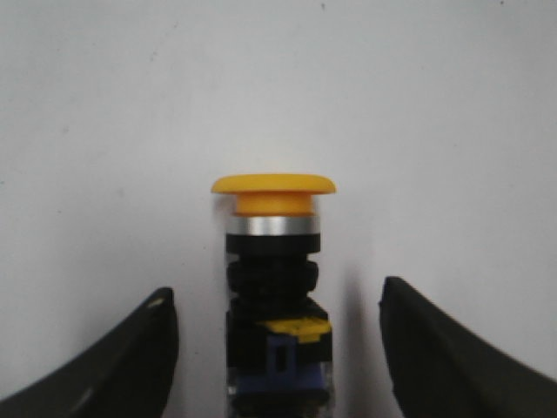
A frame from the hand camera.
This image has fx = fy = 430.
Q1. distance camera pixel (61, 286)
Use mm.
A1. 141 mm

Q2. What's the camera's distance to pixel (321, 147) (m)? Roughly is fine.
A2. 0.16 m

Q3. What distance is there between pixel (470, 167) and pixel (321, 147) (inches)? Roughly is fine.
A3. 2 in

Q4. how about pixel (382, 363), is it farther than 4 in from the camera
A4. Yes

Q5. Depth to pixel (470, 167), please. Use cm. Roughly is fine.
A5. 17 cm

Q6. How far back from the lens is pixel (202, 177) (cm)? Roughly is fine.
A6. 15 cm

